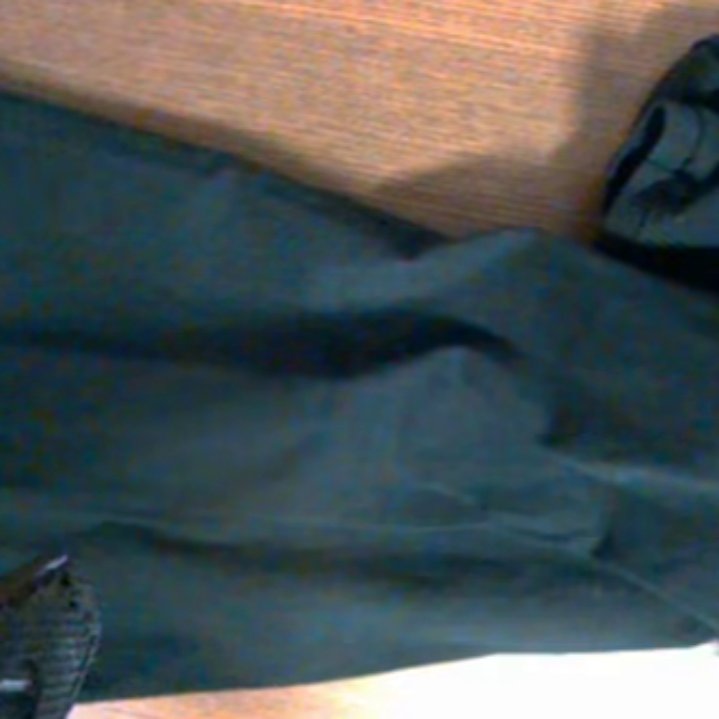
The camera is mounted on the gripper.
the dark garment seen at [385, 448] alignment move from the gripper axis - left by 11 mm / down by 108 mm
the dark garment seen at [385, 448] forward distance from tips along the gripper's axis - 199 mm
